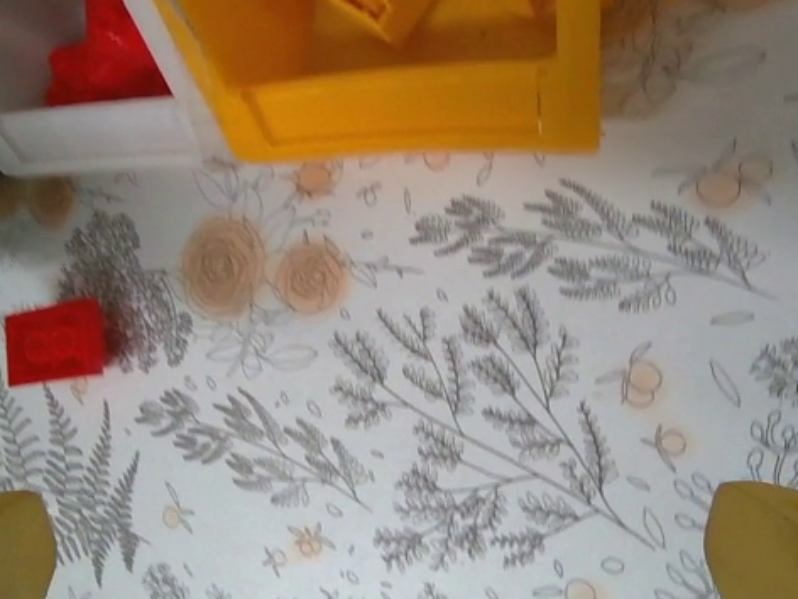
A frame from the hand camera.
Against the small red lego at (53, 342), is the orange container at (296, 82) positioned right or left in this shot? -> Right.
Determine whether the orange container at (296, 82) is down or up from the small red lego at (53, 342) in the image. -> Up.
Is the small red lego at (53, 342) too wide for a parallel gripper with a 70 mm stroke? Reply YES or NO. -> NO.
